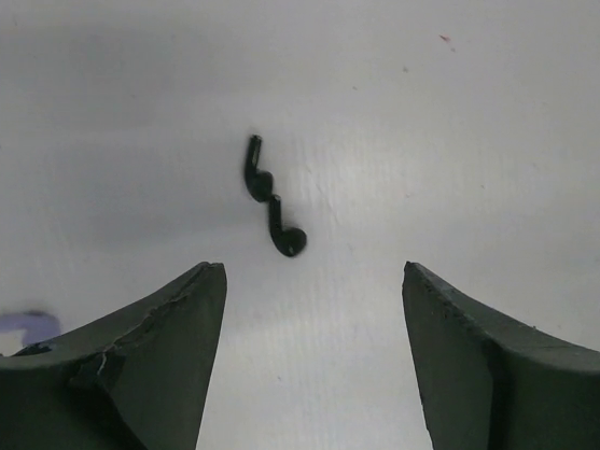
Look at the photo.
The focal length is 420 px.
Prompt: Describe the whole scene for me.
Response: Two dark gripper fingers reach in from the bottom corners over a pale, mostly bare surface. Two small black pieces, each with a stem and a rounded end, lie end to end near the middle. A purple piece sits at the left edge, and there are a few tiny specks, including a reddish one toward the top right.

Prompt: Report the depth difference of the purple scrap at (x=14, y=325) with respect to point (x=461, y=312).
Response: approx. 0.102 m

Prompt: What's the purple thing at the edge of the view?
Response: Not sure, a flat-looking purple piece with a narrow arm, partly cut off

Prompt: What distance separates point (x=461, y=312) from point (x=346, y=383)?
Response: approx. 0.165 m

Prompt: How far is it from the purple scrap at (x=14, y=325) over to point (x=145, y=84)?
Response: approx. 0.126 m

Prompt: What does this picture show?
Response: A wrist-camera view of a pale surface with two small black stemmed pieces lying between and beyond a pair of dark gripper fingers, plus a purple item at the left edge.

